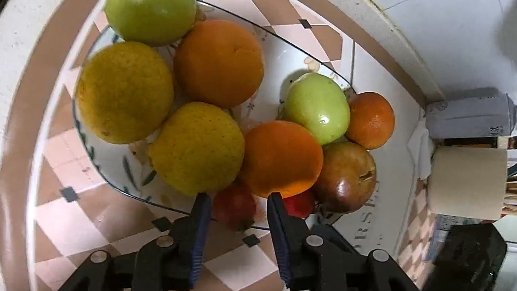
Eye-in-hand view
What is the depth value of the green fruit at column 151, row 8? Give it in inches. No need to be exact. Maybe 4 inches.
Measure the small red tomato at column 234, row 207 to the yellow lemon at column 198, row 150, straight line. Give it in inches. No need to be exact. I get 2 inches.
open gripper how much for the yellow lemon at column 198, row 150? Give it in inches. No need to be exact. My estimate is 2 inches.
Compute the depth of the yellow lemon at column 198, row 150 in camera coordinates. Give it in inches. No need to be exact. The depth is 5 inches.
